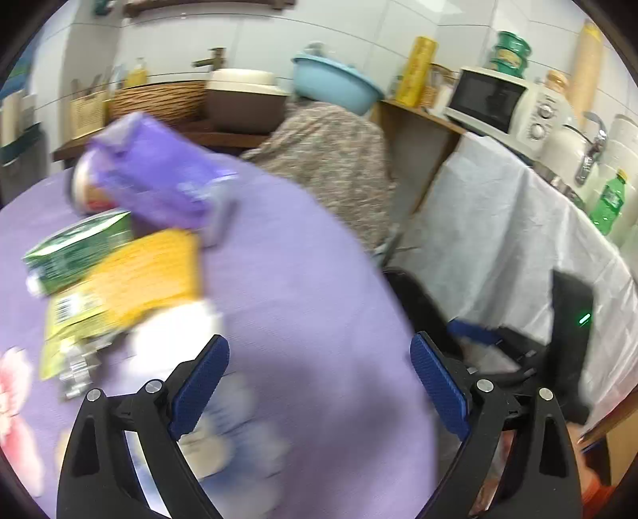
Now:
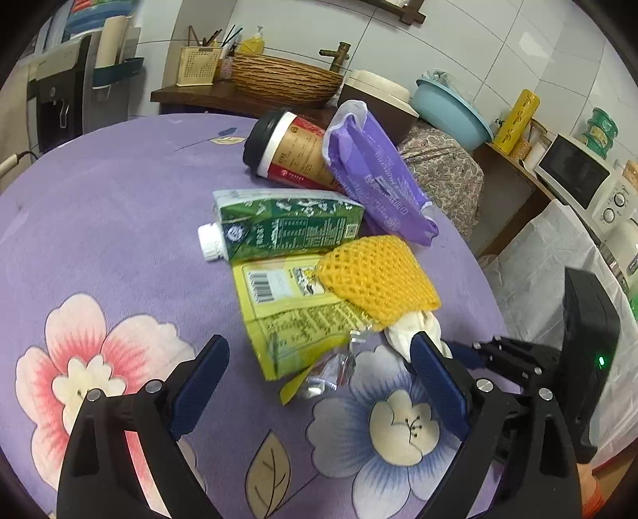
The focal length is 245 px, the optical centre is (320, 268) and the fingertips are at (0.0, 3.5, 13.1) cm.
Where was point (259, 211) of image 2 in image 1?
[46, 250]
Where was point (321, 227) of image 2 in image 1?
[93, 245]
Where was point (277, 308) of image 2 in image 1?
[65, 324]
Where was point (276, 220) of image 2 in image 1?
[59, 252]
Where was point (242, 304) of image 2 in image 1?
[47, 328]
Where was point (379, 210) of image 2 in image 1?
[142, 209]
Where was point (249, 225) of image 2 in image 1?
[44, 263]
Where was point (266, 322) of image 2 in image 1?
[56, 338]
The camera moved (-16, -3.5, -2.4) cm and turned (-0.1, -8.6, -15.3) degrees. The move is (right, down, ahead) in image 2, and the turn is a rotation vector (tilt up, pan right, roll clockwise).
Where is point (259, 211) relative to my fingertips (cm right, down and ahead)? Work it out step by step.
Match in image 1: (46, 250)
Lens distortion: too large to triangulate
Depth ≈ 16.0 cm
Right of the camera ≈ -4.1 cm
Down from the camera ≈ -3.9 cm
From the fingertips = (right, down, depth) − fingertips = (-4.1, -3.9, 16.0) − (0.0, 3.5, 13.1) = (-4.1, -7.4, 2.9) cm
Would the fingertips close on that exact spot? no
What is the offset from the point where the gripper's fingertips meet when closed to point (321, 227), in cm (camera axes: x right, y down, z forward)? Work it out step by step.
Match in image 1: (93, 245)
Lens distortion: too large to triangulate
Depth ≈ 19.0 cm
Right of the camera = (x − centre x) × depth / focal length = (321 − 320) × 19.0 / 245 = 0.1 cm
Down from the camera = (y − centre y) × depth / focal length = (227 − 268) × 19.0 / 245 = -3.2 cm
From the fingertips = (right, down, depth) − fingertips = (0.1, -3.2, 19.0) − (0.0, 3.5, 13.1) = (0.1, -6.7, 5.9) cm
Would the fingertips close on that exact spot? no
